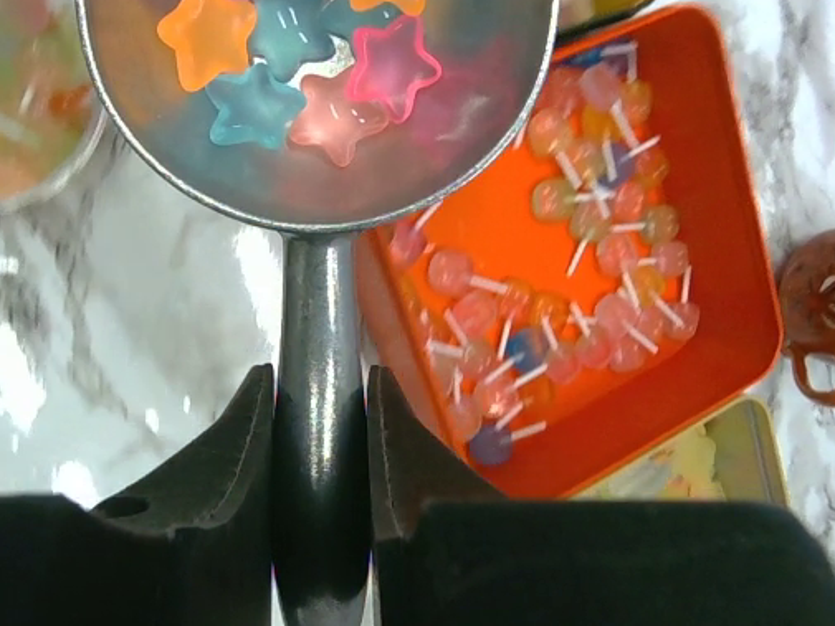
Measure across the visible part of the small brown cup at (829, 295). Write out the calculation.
Actual size ≈ 9.9 cm
Edges: (829, 232), (829, 405)
Apparent size = 405 − 232 = 173 px
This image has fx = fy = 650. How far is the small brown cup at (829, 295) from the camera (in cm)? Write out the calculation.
Depth = focal length × actual size ÷ apparent size = 650 × 9.9 ÷ 173 = 37.2 cm
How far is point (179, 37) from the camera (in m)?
0.120
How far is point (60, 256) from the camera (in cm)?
26.3
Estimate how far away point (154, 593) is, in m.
0.037
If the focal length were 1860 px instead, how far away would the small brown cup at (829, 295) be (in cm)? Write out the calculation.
Depth = focal length × actual size ÷ apparent size = 1860 × 9.9 ÷ 173 = 106.4 cm
